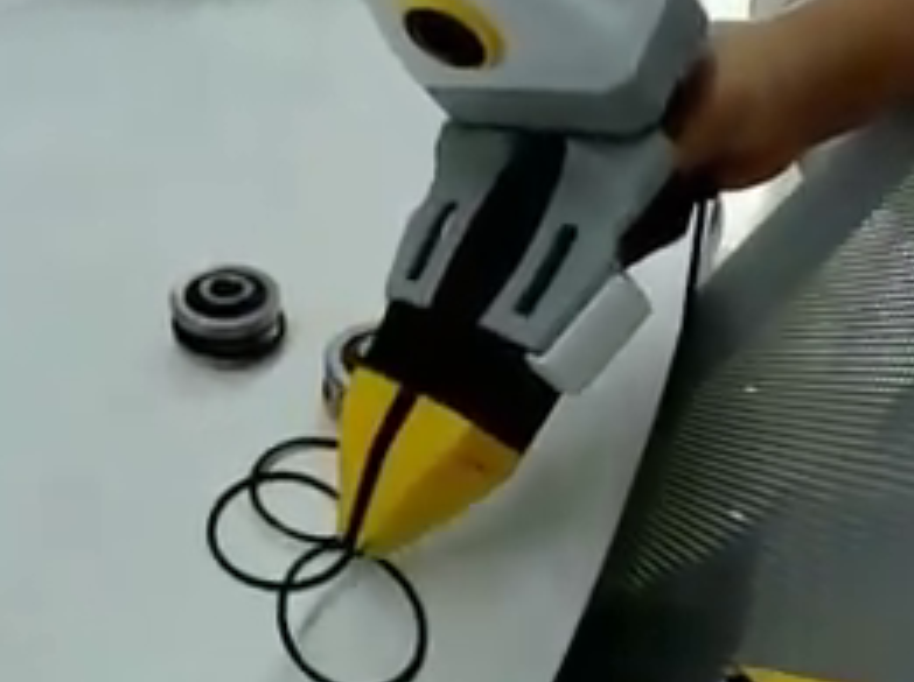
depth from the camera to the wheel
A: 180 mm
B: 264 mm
B
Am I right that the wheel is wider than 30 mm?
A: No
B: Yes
B
